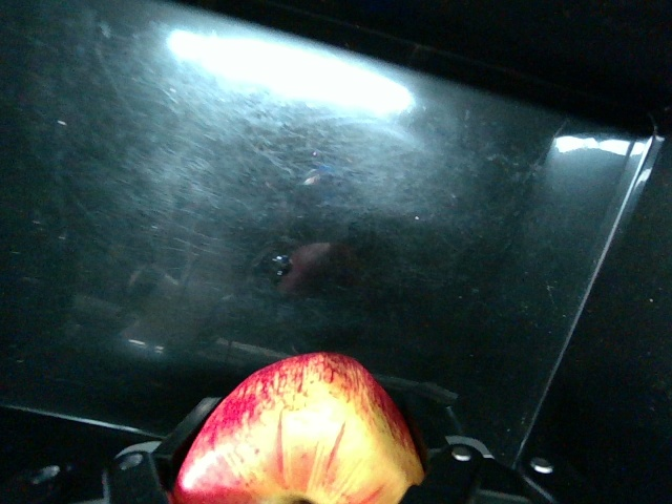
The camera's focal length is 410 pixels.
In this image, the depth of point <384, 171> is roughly 0.18 metres.
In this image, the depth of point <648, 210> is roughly 0.18 metres.
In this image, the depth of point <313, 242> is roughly 0.19 metres.
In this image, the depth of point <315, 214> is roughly 0.19 metres.
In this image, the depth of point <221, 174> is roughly 0.18 metres.
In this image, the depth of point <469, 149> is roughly 0.18 metres.
